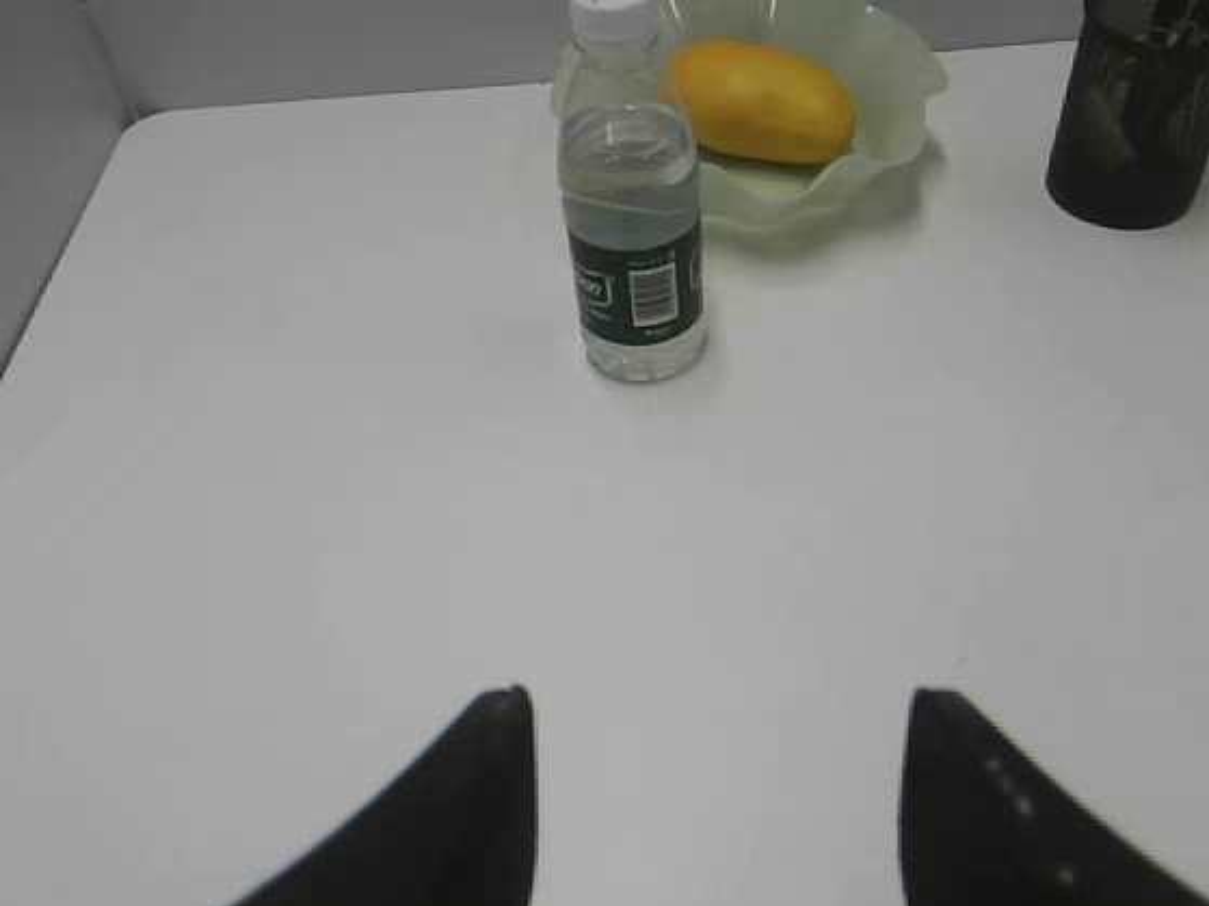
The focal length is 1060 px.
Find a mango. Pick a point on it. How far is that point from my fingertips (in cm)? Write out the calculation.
Where the fingertips would meet: pixel (717, 794), depth ≈ 12.0 cm
Mango: pixel (762, 102), depth ≈ 58.1 cm
Forward = object depth − fingertip depth = 58.1 − 12.0 = 46.1 cm
Right of the fingertips ≈ 3.5 cm
Down from the fingertips ≈ -24.1 cm
Total distance = √(forward² + right² + down²) = √(46.1² + 3.5² + (-24.1)²) = 52.1 cm
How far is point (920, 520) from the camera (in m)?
0.443
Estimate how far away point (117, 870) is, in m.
0.355
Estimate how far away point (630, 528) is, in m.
0.445
